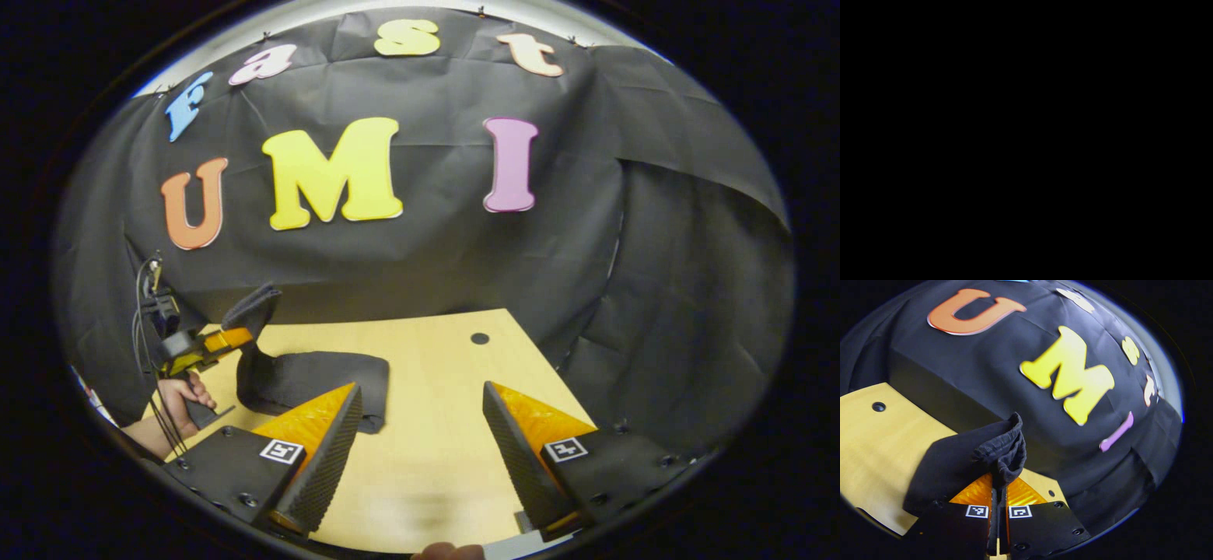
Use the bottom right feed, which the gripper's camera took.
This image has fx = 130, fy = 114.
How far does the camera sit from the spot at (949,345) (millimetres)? about 257 mm
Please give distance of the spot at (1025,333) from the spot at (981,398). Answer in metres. about 0.269 m
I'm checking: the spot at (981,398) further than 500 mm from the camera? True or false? false
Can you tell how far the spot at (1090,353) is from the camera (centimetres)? about 34.4 cm
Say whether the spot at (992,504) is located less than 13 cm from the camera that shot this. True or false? true
